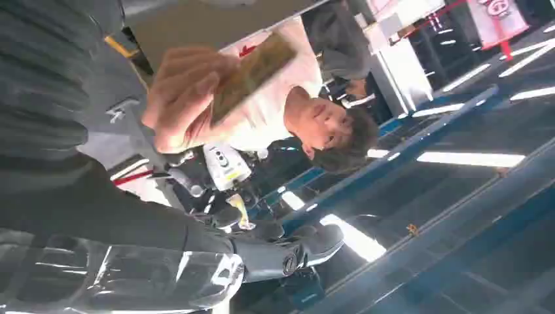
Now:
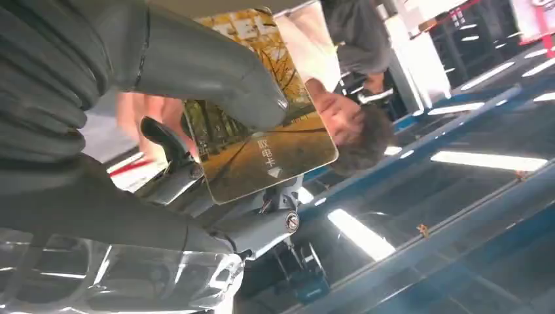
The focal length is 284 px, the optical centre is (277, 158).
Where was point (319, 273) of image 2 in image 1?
[314, 278]
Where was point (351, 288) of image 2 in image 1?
[345, 291]
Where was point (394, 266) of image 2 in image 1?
[387, 266]
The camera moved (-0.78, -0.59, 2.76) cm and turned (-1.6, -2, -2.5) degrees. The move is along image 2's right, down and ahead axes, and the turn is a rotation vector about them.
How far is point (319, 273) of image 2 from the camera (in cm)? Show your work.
Match in image 1: (314, 278)
Lens distortion: small
Without the rotation = (314, 278) rotated by (1.6, 2, 2.5) degrees = (319, 271)
Parallax in y = 271 - 273 = -2 px, too small to triangulate
Depth by eye ≈ 217.3 cm
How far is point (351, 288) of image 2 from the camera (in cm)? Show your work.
Match in image 1: (345, 291)
Lens distortion: small
Without the rotation = (345, 291) rotated by (1.6, 2, 2.5) degrees = (349, 286)
Parallax in x = 349 - 351 = -2 px, too small to triangulate
Depth by eye ≈ 224.0 cm
